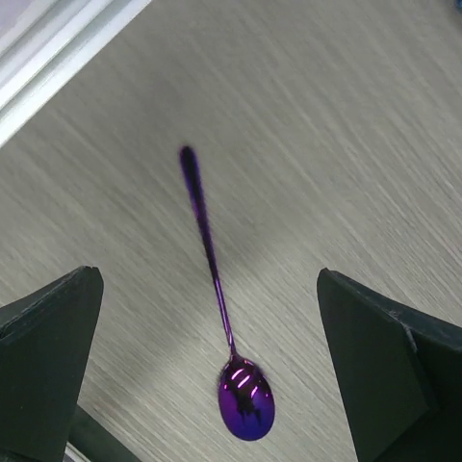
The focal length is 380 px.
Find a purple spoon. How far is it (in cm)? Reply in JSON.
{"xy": [245, 394], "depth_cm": 25.6}
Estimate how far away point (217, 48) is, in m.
0.249
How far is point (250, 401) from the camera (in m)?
0.256
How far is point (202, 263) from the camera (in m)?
0.266
